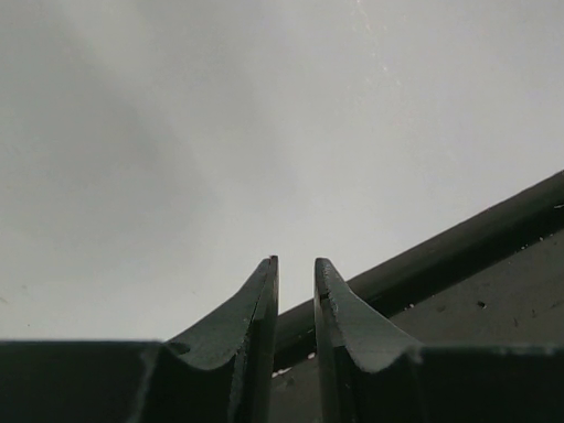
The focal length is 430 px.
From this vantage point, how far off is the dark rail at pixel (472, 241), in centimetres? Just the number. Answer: 28.5
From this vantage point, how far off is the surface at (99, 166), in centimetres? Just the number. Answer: 22.8
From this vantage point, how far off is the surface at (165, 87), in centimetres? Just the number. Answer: 21.8
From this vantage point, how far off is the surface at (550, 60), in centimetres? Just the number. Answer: 24.2
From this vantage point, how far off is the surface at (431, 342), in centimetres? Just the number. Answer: 30.6
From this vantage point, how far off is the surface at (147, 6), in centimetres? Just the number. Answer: 20.4
